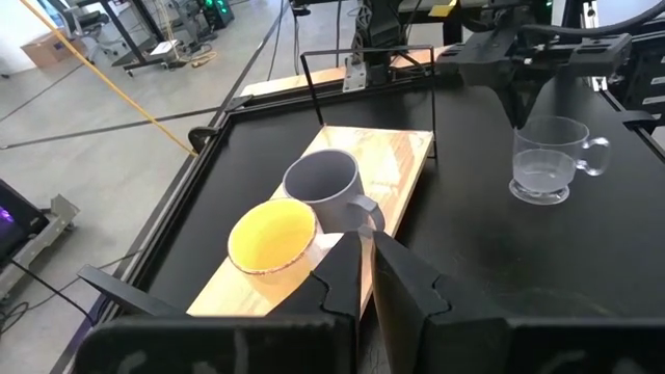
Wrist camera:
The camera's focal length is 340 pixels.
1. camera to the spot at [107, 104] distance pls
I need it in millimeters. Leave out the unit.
3493
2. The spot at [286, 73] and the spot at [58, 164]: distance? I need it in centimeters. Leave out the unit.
204.8
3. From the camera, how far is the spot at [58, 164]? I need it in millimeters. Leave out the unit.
2766
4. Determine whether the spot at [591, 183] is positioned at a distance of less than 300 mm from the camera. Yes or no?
no
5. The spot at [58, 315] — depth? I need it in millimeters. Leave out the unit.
1605
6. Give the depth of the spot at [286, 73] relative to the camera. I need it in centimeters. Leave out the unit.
293.2
